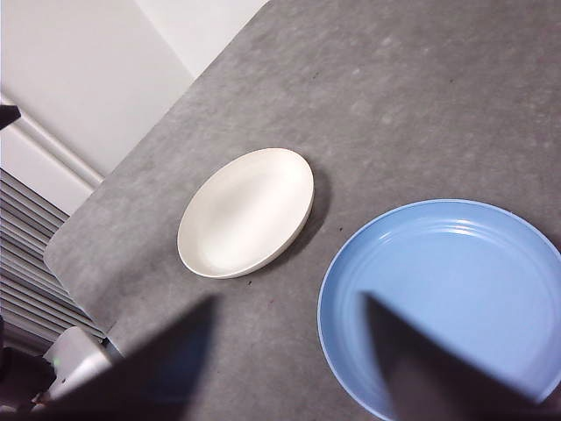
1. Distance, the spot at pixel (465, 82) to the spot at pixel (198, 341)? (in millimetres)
484mm
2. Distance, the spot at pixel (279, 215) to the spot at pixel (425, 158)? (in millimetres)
180mm
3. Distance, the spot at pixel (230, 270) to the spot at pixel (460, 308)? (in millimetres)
246mm
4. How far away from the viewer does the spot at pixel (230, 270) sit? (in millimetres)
458mm
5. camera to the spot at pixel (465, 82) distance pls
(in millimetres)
478mm
